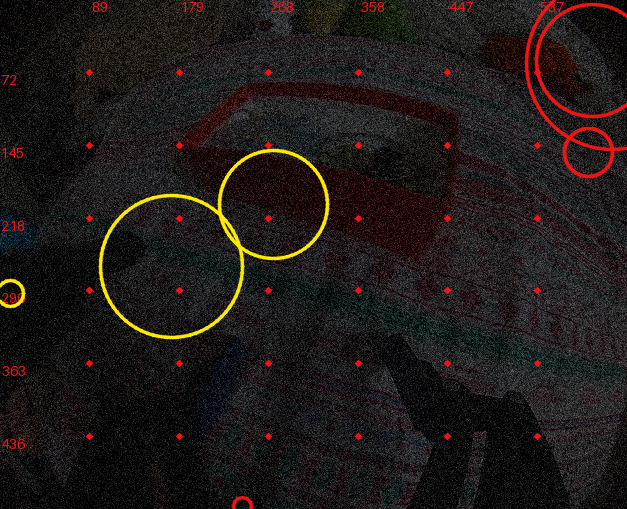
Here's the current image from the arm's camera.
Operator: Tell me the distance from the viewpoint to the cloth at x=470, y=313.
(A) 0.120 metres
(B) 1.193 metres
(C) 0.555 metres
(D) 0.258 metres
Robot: A
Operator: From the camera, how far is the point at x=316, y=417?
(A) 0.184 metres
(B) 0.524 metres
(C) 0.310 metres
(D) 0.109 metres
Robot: D
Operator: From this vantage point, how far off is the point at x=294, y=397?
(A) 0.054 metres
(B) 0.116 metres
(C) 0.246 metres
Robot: B
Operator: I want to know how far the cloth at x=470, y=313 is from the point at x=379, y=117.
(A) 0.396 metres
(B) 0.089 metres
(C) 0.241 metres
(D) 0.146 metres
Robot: D
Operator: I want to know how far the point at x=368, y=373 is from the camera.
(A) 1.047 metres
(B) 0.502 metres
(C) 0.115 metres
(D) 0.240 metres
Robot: C
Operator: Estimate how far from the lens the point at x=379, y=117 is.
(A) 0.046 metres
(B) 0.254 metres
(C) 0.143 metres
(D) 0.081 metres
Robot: C
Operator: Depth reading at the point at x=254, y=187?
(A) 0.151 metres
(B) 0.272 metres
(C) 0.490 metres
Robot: A
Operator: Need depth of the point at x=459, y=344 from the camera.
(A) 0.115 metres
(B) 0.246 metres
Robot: A
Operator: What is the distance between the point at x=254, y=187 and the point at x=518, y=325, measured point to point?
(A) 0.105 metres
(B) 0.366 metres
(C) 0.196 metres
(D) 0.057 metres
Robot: C
